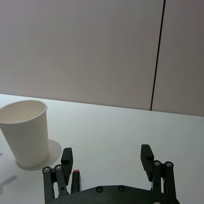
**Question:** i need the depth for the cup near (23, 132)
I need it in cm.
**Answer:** ~27.7 cm

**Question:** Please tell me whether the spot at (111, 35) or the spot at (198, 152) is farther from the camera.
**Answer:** the spot at (111, 35)

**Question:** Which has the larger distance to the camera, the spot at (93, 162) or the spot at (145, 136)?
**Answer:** the spot at (145, 136)

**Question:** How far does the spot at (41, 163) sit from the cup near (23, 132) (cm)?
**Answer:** ~9.3 cm

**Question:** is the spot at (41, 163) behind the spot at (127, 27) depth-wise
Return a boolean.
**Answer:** false

